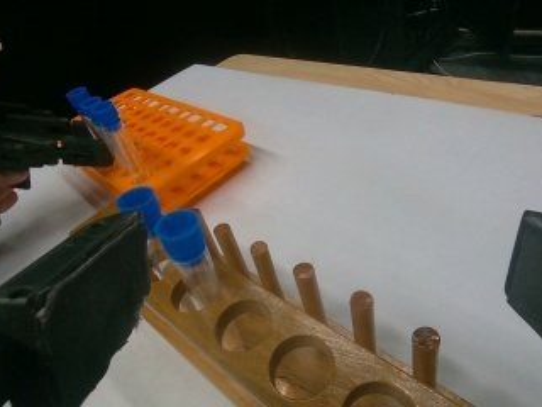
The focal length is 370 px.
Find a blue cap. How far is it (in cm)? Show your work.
Pixel: (178, 228)
Edge pixels: (171, 212), (196, 262)
Apparent size = sqrt((196 - 171)**2 + (262 - 212)**2) = 56 px
True size ~ 2.1 cm
Distance = focal length * true size / apparent size = 370 * 2.1 / 56 = 13.9 cm
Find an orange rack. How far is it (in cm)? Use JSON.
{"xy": [190, 146], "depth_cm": 34.6}
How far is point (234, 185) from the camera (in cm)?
36.2
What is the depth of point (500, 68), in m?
1.685
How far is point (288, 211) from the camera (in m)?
0.317
